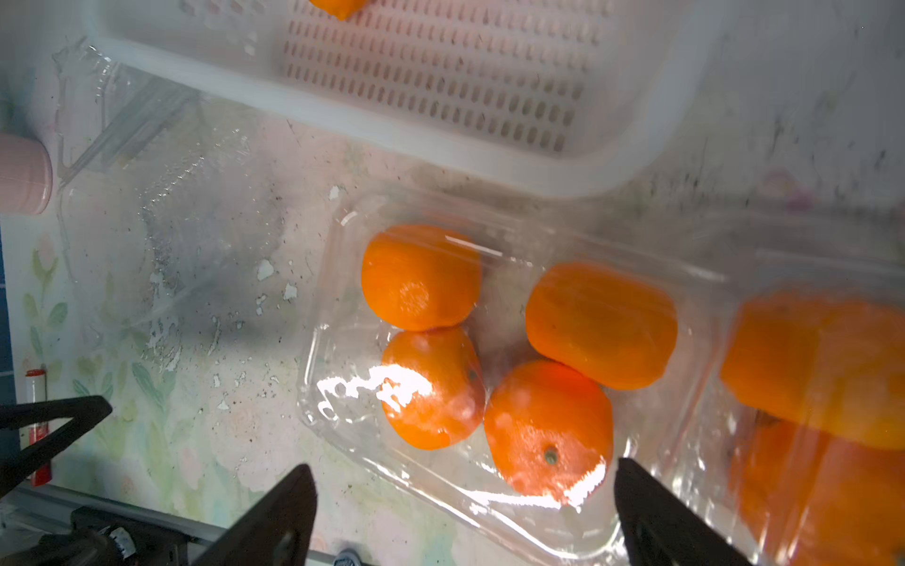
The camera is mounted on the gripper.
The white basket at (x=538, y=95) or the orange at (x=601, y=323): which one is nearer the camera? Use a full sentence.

Comparing how far the white basket at (x=538, y=95) and the orange at (x=601, y=323) are from the camera, the nearer is the orange.

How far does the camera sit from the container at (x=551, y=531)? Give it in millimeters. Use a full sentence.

The container at (x=551, y=531) appears at a camera distance of 228 millimeters.

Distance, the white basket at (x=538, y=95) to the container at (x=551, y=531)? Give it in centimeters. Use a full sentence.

Going straight from the white basket at (x=538, y=95) to the container at (x=551, y=531) covers 28.9 centimeters.

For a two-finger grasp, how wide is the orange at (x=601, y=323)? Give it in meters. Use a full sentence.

The physical width of the orange at (x=601, y=323) comes out to 0.052 meters.

